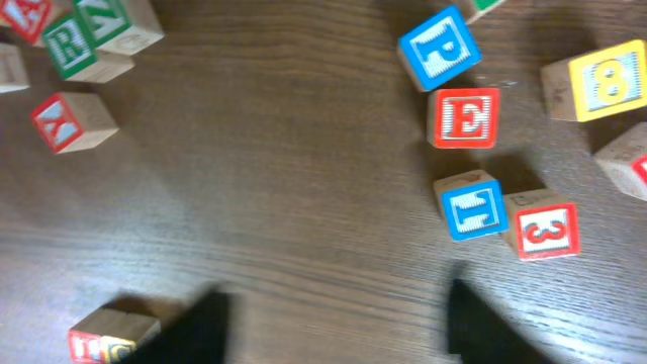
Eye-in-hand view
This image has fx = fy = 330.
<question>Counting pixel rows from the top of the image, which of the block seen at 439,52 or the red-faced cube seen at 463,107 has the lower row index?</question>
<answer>The block.</answer>
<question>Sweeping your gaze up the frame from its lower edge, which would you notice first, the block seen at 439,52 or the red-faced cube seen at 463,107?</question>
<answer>The red-faced cube.</answer>
